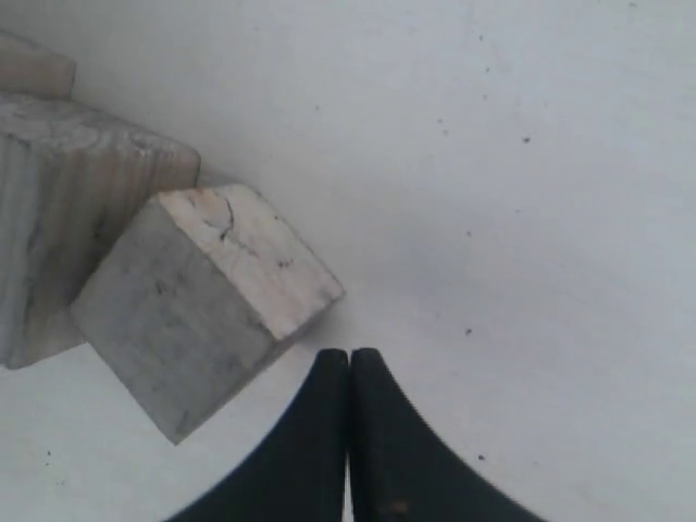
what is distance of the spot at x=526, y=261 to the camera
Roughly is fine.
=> 12 centimeters
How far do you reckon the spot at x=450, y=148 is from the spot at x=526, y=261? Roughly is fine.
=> 3 centimeters
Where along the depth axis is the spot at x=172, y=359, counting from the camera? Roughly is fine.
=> 11 centimeters
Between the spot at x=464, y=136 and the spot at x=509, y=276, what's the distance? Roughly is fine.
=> 3 centimeters
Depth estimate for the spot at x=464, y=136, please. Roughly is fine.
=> 12 centimeters
